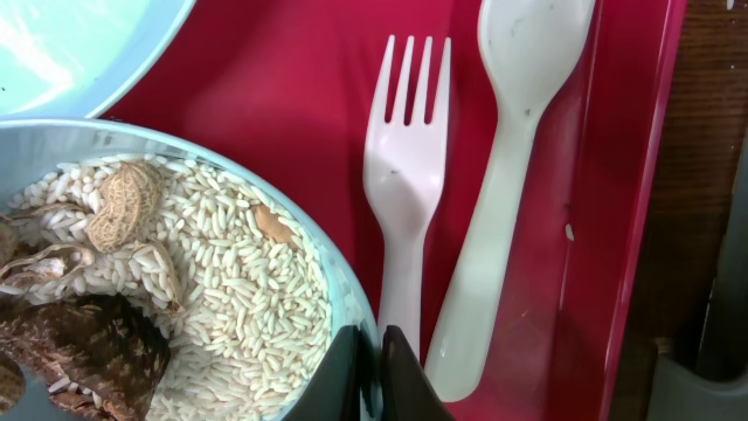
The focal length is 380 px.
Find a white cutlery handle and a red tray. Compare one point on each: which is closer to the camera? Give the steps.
White cutlery handle: at (461, 340), depth ~ 12.8 cm
Red tray: at (255, 88), depth ~ 10.8 cm
Compare the depths: 10.8 < 12.8
Answer: red tray
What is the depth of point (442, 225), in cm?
12.2
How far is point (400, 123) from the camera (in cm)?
10.9
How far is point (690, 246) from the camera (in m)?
0.144
